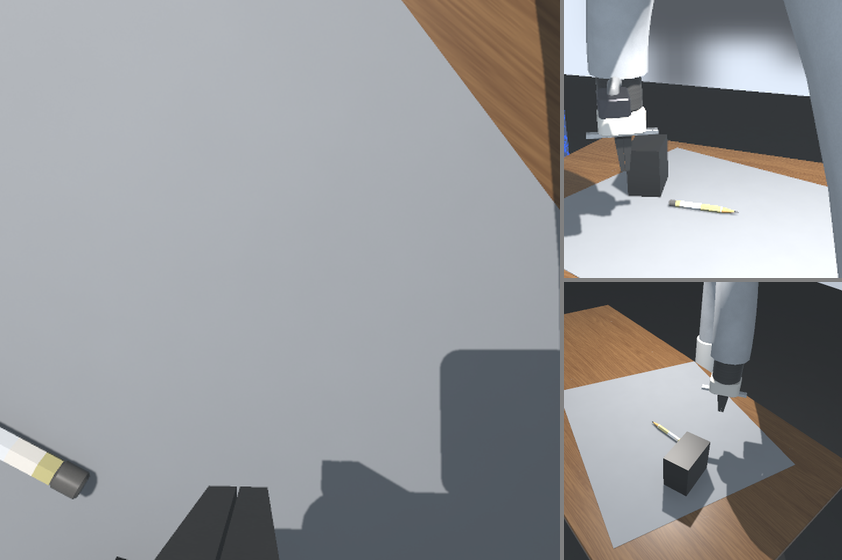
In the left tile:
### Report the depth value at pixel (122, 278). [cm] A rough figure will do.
about 19 cm

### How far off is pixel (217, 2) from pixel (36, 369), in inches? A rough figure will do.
about 6 in

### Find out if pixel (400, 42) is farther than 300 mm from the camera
no

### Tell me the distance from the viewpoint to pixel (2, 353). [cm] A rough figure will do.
about 20 cm

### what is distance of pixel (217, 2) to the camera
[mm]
about 177 mm

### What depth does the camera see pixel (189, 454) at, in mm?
about 202 mm

